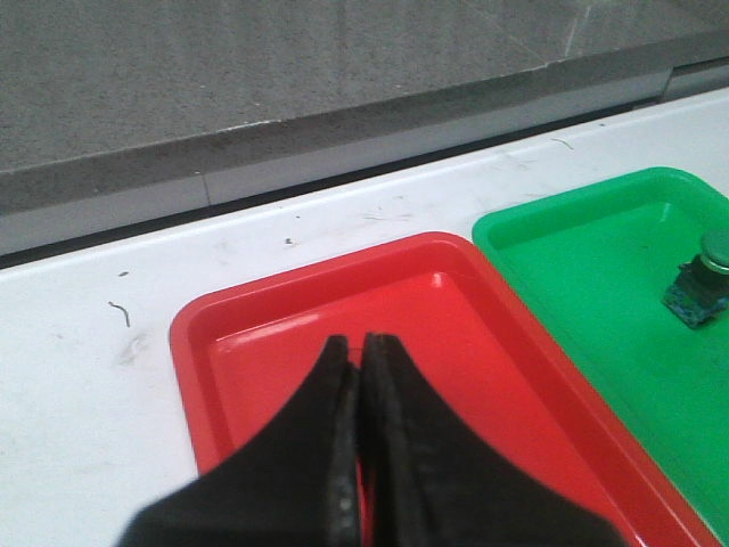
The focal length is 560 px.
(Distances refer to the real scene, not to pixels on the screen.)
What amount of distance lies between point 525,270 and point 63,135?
418 mm

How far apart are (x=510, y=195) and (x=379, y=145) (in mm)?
148

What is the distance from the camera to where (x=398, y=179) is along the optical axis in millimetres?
605

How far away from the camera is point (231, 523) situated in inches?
2.23

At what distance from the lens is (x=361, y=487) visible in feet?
0.313

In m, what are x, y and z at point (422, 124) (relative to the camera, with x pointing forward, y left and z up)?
(0.576, -0.058, 0.127)

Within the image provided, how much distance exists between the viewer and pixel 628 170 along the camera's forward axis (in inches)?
24.56

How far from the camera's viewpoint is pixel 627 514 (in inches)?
13.77

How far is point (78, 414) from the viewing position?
0.399 metres

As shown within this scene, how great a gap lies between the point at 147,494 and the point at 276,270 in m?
0.207

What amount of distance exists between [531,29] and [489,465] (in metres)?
0.675

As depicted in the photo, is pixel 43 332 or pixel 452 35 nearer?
pixel 43 332

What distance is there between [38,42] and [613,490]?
0.671 m

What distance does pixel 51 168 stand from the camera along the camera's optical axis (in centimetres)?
45.2

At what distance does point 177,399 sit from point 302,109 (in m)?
0.274

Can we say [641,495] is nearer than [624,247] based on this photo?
Yes

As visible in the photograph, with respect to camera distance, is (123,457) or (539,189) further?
(539,189)

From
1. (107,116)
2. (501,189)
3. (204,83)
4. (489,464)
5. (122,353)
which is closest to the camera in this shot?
(489,464)

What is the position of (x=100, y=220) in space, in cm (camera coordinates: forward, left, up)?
(51.6, 24.3, 2.5)

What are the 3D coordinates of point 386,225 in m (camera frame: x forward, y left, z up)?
(0.551, -0.021, 0.023)

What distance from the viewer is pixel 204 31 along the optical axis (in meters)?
0.630

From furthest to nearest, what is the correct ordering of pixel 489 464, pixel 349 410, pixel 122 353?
1. pixel 122 353
2. pixel 349 410
3. pixel 489 464

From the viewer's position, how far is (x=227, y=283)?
0.492 m
